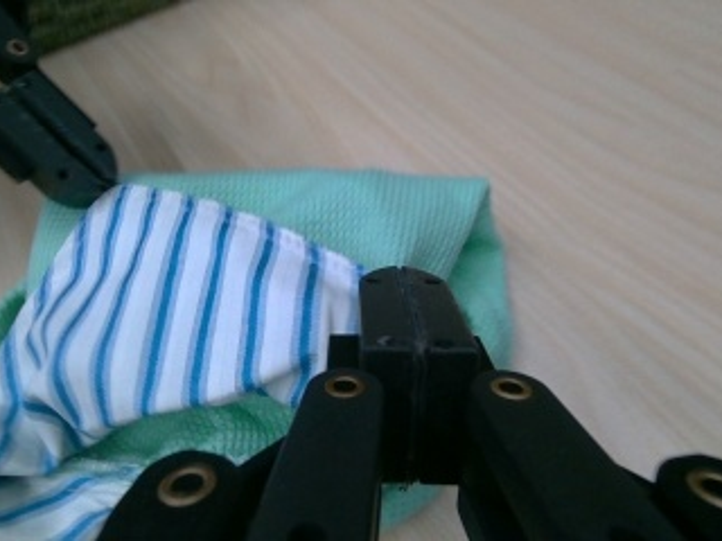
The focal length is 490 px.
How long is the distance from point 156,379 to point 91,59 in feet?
0.779

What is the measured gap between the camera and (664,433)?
15.0 cm

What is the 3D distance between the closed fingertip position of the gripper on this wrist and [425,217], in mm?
53

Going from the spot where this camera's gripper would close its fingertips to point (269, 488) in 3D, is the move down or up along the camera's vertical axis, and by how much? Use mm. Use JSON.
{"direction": "down", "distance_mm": 16}

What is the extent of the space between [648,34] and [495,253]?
173mm

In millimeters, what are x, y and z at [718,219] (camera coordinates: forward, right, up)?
(192, 138, 20)

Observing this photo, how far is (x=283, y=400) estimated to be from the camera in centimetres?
11.3

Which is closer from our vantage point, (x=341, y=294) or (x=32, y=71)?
(x=341, y=294)

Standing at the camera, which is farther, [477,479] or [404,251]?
[404,251]

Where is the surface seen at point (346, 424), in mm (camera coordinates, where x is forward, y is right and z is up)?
(61, -2, -19)

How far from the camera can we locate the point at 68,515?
12.3 cm

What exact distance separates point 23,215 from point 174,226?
11.8 centimetres

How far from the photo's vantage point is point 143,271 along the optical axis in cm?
14.1

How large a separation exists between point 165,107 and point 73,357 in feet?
0.532

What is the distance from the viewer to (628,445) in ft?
0.489

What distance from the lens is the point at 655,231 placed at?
19.0 cm

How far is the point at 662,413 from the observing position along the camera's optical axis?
6.04 inches

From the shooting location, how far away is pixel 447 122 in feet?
0.754

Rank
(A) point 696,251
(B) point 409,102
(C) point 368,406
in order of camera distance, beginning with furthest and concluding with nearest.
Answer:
(B) point 409,102
(A) point 696,251
(C) point 368,406

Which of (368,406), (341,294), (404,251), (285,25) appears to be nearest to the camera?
(368,406)

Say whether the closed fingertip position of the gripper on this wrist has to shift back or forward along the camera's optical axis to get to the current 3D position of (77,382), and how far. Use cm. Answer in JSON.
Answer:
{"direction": "forward", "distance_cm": 1.8}

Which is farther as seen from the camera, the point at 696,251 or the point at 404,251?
the point at 696,251

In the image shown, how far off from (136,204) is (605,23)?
0.849ft

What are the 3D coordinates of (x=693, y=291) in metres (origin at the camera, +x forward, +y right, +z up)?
(0.176, 0.118, -0.008)

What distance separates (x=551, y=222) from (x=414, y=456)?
145 millimetres

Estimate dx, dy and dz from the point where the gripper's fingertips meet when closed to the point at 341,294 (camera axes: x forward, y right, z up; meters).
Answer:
(0.010, -0.011, 0.001)

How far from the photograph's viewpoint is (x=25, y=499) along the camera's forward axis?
13.4 cm
